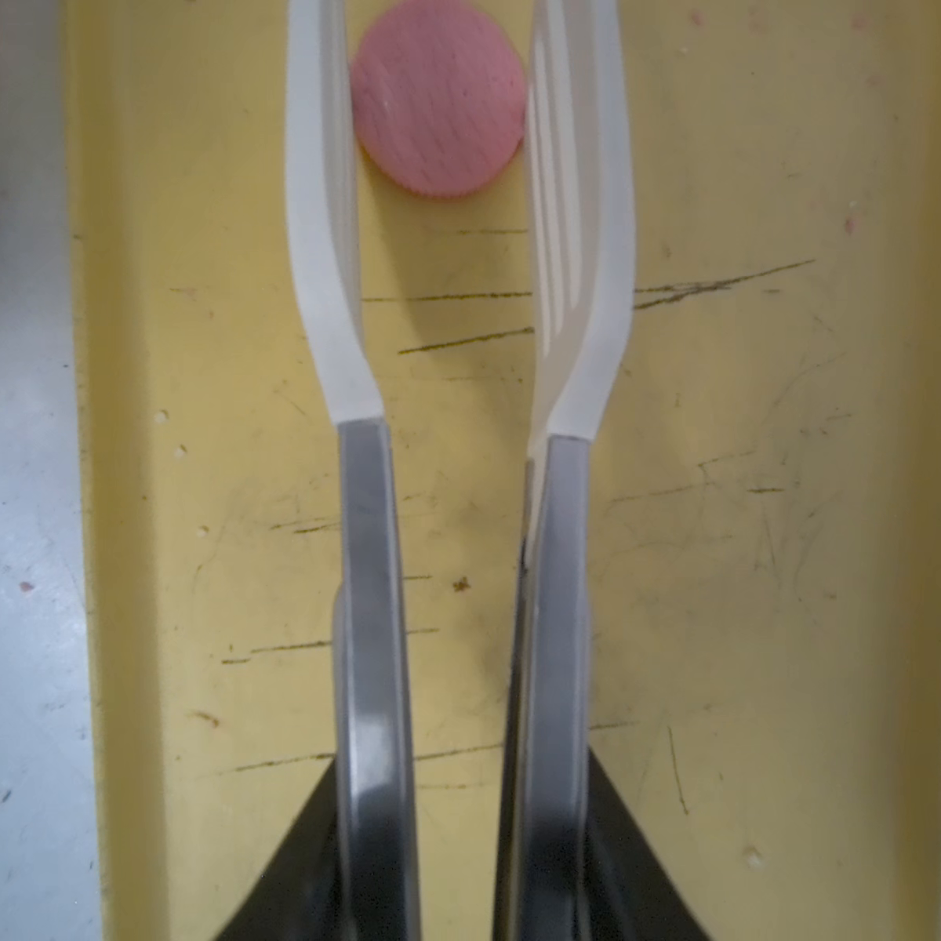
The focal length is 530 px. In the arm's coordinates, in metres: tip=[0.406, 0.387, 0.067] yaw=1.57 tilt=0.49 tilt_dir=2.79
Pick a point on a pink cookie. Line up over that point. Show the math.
Pink cookie: pixel (434, 73)
Where the gripper would land: (436, 681)
Error right in the image ≈ -0.003 m
Error up in the image ≈ 0.138 m
Image right, in the arm's axes = (cos(yaw), sin(yaw)) = (cos(1.57), sin(1.57)) = (0.001, 1.000)
Image up, in the arm's axes = (-sin(yaw), cos(yaw)) = (-1.000, 0.001)
Move = error right × image right + error up × image up = -0.003 × (0.001, 1.000) + 0.138 × (-1.000, 0.001) = (-0.138, -0.003) m
Goal = tip + move = (0.406, 0.387) + (-0.138, -0.003) = (0.268, 0.384) m
Distance to move = √((-0.138)² + (-0.003)²) = 0.138 m
Lined up before moving (within 0.02 m)? 0.138 ≥ 0.02, so no
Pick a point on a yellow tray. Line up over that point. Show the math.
Yellow tray: pixel (775, 527)
Where the gripper would land: (436, 681)
Error right in the image ≈ 0.094 m
Error up in the image ≈ 0.037 m
Image right, in the arm's axes = (cos(yaw), sin(yaw)) = (cos(1.57), sin(1.57)) = (0.001, 1.000)
Image up, in the arm's axes = (-sin(yaw), cos(yaw)) = (-1.000, 0.001)
Move = error right × image right + error up × image up = 0.094 × (0.001, 1.000) + 0.037 × (-1.000, 0.001) = (-0.037, 0.094) m
Goal = tip + move = (0.406, 0.387) + (-0.037, 0.094) = (0.369, 0.481) m
Distance to move = √((-0.037)² + 0.094²) = 0.101 m
Lined up before moving (within 0.02 m)? 0.101 ≥ 0.02, so no
